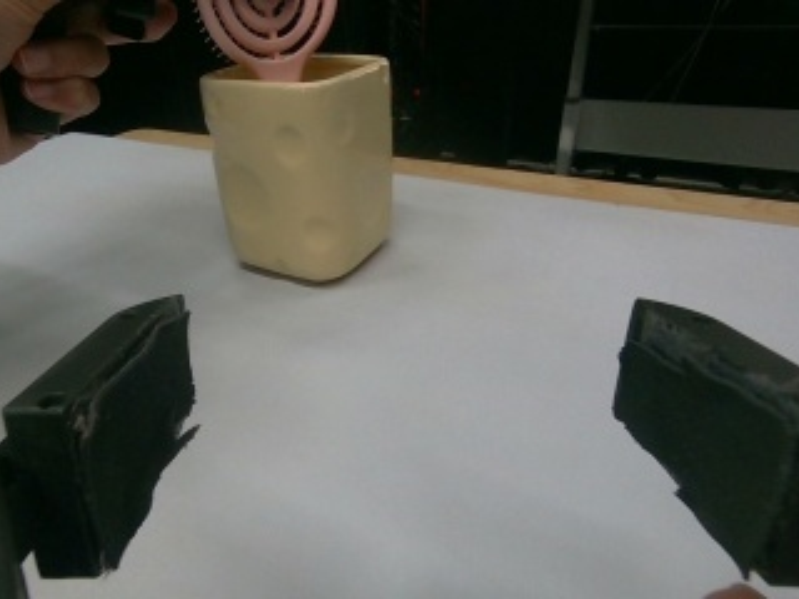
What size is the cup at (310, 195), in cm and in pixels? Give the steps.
Real span ≈ 10.3 cm
Endpoints: (295, 84), (323, 281)
Apparent span = √((323 - 295)² + (281 - 84)²) = 199 px
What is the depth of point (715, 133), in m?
1.427
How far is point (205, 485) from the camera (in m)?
0.197
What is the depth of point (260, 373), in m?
0.249
